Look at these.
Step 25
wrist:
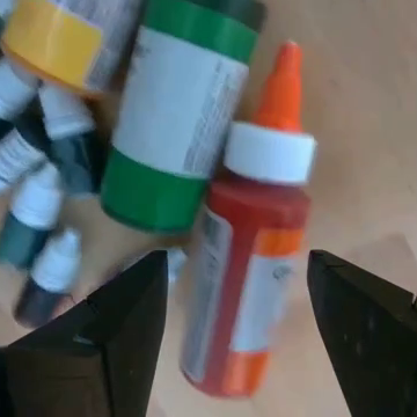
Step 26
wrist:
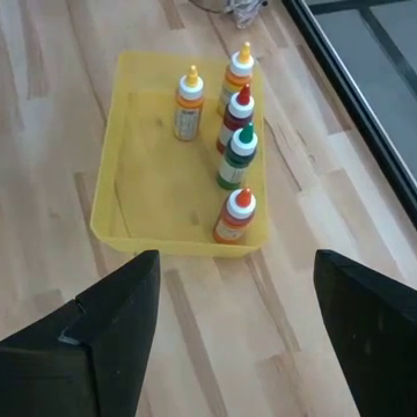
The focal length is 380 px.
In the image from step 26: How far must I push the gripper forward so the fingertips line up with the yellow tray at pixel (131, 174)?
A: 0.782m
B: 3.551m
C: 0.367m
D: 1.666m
C

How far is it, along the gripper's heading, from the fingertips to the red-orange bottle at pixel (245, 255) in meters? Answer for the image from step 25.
0.008m.

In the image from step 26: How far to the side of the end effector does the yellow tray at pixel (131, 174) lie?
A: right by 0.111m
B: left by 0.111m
B

